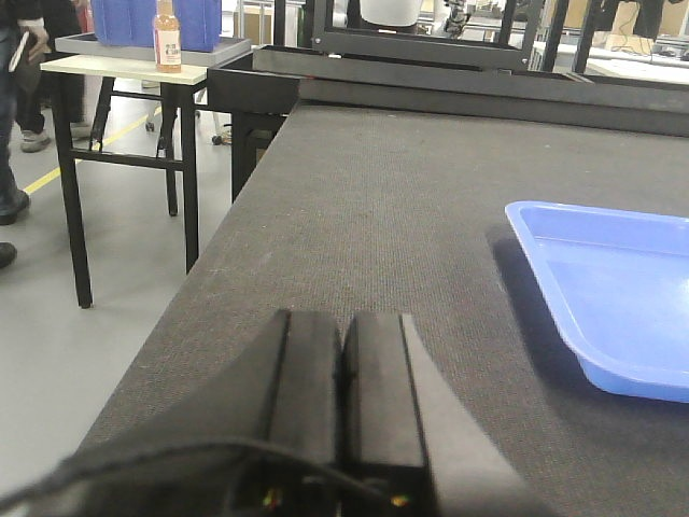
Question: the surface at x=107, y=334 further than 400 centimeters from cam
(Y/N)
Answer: N.

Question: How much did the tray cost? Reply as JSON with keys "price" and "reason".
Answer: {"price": null, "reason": "The price can't be told from the photo."}

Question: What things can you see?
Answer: A dark table with a light blue tray, a small side table with a bottle and a blue bin, a gripper, and people's legs at the left.

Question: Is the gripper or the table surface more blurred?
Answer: The gripper

